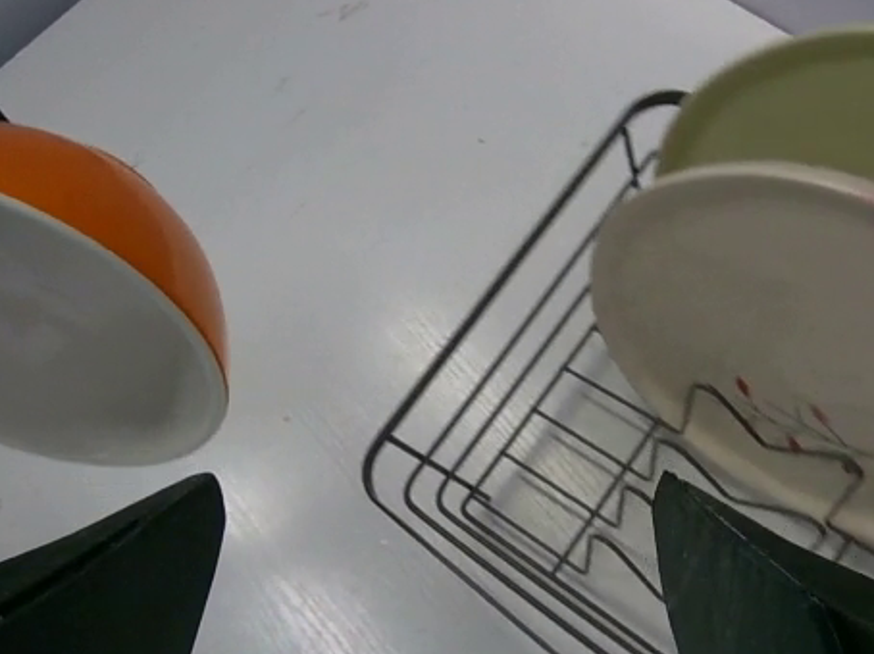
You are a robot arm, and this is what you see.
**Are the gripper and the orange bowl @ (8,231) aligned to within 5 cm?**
no

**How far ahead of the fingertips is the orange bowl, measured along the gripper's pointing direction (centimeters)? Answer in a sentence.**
The forward distance from the fingertips along the gripper's axis to the orange bowl is 4.9 cm.

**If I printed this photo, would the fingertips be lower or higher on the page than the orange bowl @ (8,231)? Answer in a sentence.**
In the photo, the fingertips appear lower than the orange bowl @ (8,231).

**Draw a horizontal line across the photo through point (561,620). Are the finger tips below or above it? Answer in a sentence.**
The finger tips appear above point (561,620) in the photo.

